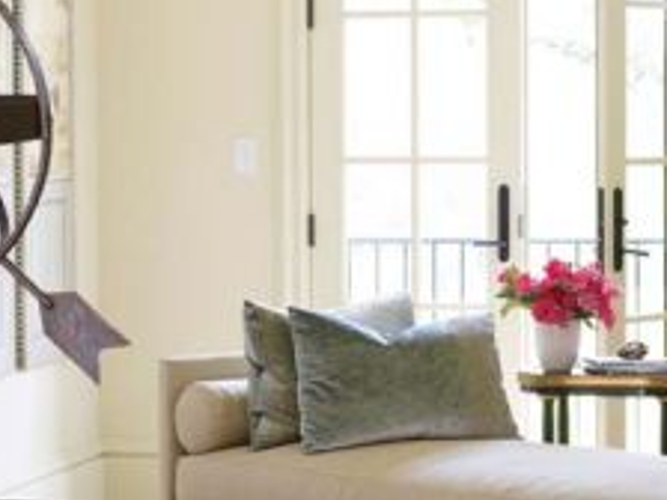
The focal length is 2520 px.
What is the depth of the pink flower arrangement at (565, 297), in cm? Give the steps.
Endpoints: (496, 290), (619, 294)
Real size ≈ 32.9 cm
Apparent size = √((619 − 496)² + (294 − 290)²) = 123 px
Distance from the camera = focal length × real size / apparent size = 2520 × 32.9 / 123 = 674.0 cm
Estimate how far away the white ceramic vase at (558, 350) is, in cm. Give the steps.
Endpoints: (558, 324), (558, 374)
Real size ≈ 13.4 cm
Apparent size = 374 − 324 = 50 px
Distance from the camera = focal length × real size / apparent size = 2520 × 13.4 / 50 = 675.4 cm
